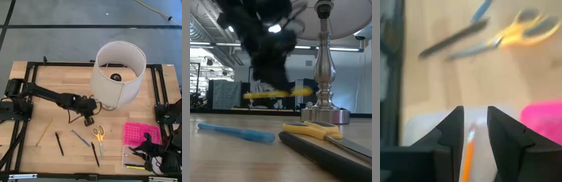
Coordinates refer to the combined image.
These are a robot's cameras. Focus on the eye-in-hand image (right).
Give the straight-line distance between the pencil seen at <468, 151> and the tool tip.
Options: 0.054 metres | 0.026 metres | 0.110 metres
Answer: 0.110 metres
